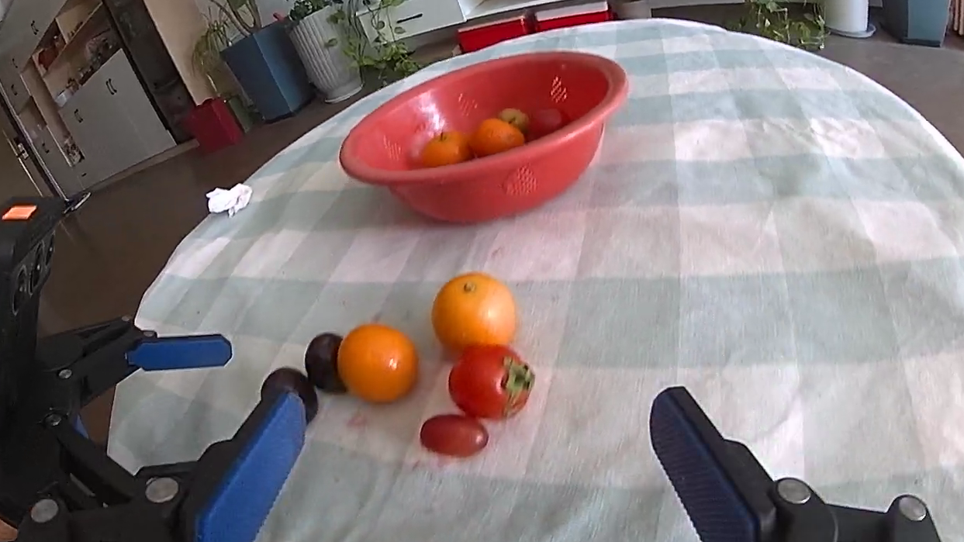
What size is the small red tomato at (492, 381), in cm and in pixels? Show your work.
True size ≈ 3.3 cm
Edge pixels: (448, 381), (533, 381)
Size in pixels = 533 - 448 = 85 px
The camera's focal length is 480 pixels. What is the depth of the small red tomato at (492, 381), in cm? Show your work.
Depth = focal length · true size / size in pixels = 480 · 3.3 / 85 = 18.6 cm
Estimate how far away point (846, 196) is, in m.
0.21
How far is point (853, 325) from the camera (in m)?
0.16
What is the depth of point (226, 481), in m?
0.07
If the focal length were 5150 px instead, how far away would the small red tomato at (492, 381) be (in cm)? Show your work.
Depth = focal length · true size / size in pixels = 5150 · 3.3 / 85 = 199.9 cm
